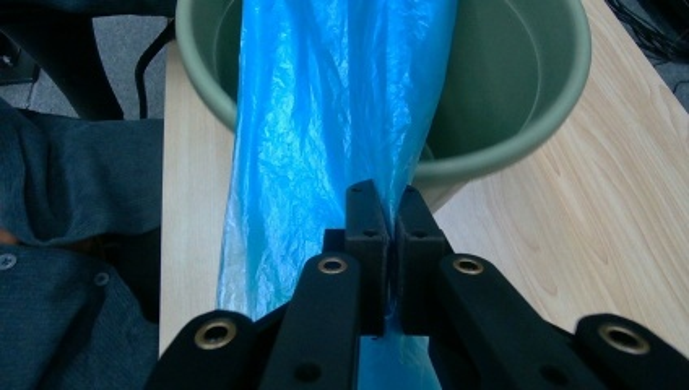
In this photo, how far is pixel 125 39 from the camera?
4.142 ft

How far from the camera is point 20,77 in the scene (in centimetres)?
118.1

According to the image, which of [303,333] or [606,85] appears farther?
[606,85]

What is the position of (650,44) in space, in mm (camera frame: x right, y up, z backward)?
(1135, 558, -1293)

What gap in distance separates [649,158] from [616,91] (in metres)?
0.094

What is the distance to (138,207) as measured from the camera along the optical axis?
36.5cm

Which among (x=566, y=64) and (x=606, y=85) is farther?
(x=606, y=85)

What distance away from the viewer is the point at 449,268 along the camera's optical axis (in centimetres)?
7.1

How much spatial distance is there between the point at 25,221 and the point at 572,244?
490 mm

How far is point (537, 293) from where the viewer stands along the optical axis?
0.320 m

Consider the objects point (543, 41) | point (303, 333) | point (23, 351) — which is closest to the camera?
point (303, 333)

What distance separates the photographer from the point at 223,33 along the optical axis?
203 mm

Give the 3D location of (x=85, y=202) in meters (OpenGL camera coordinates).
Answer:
(-0.238, -0.006, -0.323)

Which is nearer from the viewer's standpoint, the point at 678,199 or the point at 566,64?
the point at 566,64

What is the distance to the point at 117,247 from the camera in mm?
351

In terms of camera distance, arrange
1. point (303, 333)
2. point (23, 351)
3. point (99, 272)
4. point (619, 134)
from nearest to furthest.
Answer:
1. point (303, 333)
2. point (23, 351)
3. point (99, 272)
4. point (619, 134)

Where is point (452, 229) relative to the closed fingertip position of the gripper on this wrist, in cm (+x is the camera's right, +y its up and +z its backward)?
(9.8, -2.5, -23.2)

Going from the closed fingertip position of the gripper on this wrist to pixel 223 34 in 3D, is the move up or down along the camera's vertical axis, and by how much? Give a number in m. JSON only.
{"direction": "up", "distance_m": 0.101}

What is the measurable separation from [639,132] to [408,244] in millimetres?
466

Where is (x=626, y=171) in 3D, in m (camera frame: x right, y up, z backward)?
(0.307, 0.027, -0.378)

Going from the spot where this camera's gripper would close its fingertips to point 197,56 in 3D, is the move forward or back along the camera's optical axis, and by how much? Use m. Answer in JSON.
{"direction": "forward", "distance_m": 0.050}

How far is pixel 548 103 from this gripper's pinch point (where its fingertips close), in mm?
126

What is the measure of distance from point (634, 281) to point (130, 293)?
0.471 m

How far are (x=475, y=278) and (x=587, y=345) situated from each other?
20mm

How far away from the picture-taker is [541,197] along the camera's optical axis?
362 millimetres

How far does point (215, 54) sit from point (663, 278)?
0.426 meters

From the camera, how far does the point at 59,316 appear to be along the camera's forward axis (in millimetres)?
292
